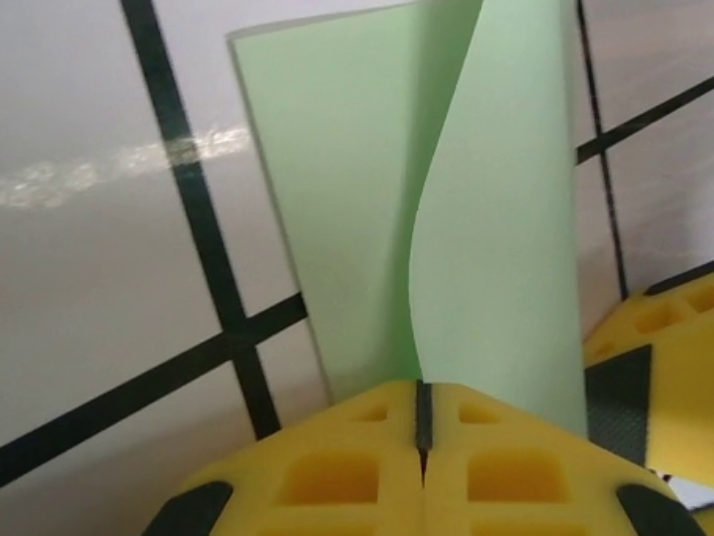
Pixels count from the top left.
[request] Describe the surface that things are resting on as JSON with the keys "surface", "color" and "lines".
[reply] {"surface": "tiles", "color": "white", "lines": "dark"}
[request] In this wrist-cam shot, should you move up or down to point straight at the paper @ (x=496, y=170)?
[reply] up
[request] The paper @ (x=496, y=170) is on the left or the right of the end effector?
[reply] right
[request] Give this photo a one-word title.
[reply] Folding
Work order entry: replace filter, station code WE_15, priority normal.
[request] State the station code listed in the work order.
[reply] Station code WE_15
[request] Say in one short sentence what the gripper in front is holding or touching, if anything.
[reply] The gripper is touching a folded light green sheet of paper.
